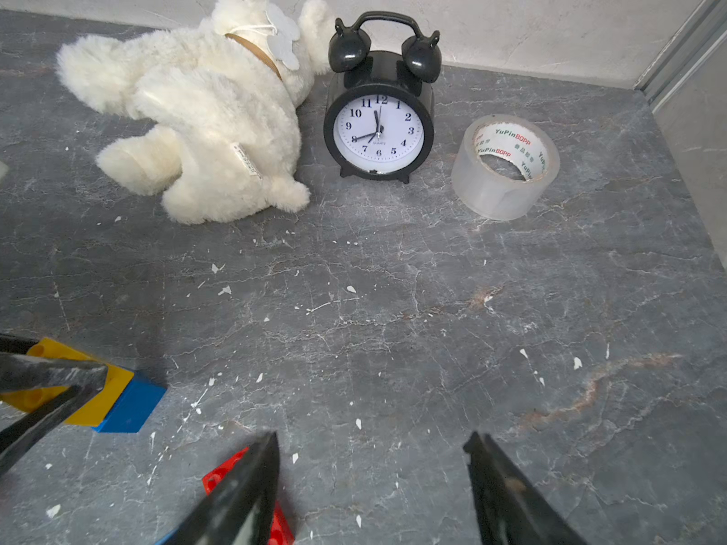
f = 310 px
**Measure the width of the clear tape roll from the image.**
About 9.3 centimeters.

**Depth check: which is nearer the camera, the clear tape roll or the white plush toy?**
The white plush toy.

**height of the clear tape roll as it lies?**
About 4.7 centimeters.

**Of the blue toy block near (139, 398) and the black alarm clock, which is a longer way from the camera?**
The black alarm clock.

